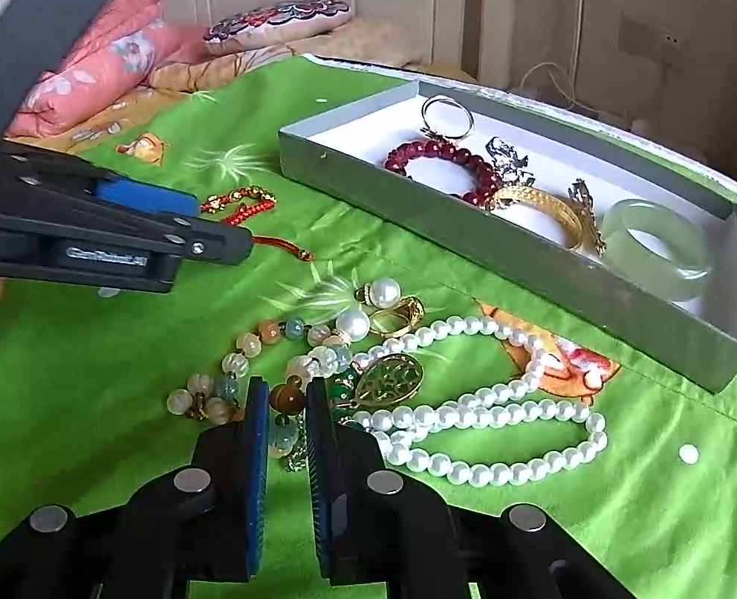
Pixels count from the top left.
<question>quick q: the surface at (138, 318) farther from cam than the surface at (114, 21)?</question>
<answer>No.</answer>
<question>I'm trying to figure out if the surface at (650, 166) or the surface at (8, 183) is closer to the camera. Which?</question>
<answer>surface at (8, 183)</answer>
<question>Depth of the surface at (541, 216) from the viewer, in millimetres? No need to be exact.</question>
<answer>263</answer>
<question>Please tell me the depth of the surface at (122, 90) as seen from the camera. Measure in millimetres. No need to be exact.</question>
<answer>937</answer>
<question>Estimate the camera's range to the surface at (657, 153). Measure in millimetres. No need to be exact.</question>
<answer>373</answer>
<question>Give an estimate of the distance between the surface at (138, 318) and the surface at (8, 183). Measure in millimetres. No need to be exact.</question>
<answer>95</answer>
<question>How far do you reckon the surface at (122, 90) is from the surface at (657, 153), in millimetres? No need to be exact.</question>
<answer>1126</answer>
